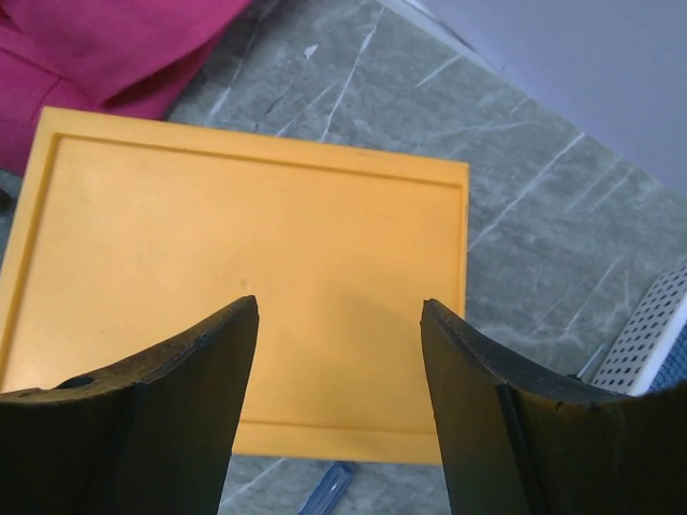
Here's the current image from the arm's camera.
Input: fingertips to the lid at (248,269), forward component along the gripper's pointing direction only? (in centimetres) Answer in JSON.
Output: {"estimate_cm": 5.2}
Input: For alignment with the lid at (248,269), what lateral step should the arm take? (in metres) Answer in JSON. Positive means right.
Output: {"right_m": -0.048}
